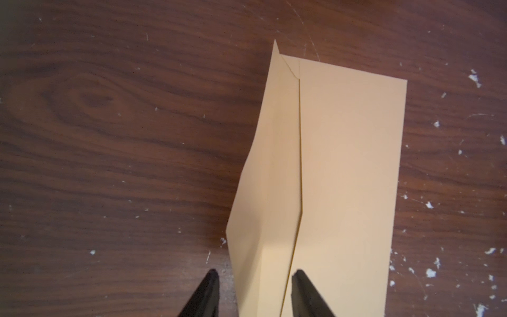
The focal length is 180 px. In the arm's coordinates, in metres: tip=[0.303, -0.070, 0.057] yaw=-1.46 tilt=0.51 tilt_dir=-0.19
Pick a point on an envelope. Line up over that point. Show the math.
Envelope: pixel (312, 217)
Where the gripper would land: (245, 235)
Gap right in the picture ≈ 0.053 m
Gap up in the picture ≈ 0.011 m
Picture right, in the arm's axes = (cos(yaw), sin(yaw)) = (cos(-1.46), sin(-1.46)) = (0.111, -0.994)
Picture up, in the arm's axes = (-sin(yaw), cos(yaw)) = (0.994, 0.111)
Move = gap right × picture right + gap up × picture up = 0.053 × (0.111, -0.994) + 0.011 × (0.994, 0.111) = (0.017, -0.051) m
New position = tip + move = (0.303, -0.070) + (0.017, -0.051) = (0.320, -0.121) m
Length of the move = √(0.017² + (-0.051)²) = 0.054 m
Lined up before moving (within 0.02 m)? 0.054 ≥ 0.02, so no
